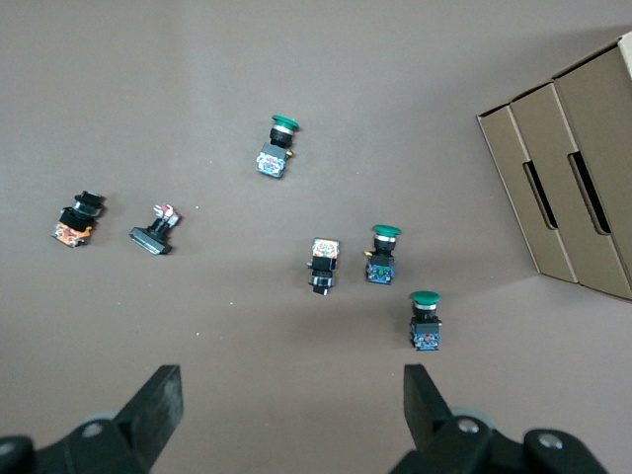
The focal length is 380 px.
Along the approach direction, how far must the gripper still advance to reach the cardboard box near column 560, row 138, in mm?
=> Close to 230 millimeters.
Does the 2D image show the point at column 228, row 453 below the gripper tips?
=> Yes.
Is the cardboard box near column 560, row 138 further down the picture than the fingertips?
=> No.
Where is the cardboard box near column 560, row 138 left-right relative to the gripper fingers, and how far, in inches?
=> 10.1 inches right, roughly.
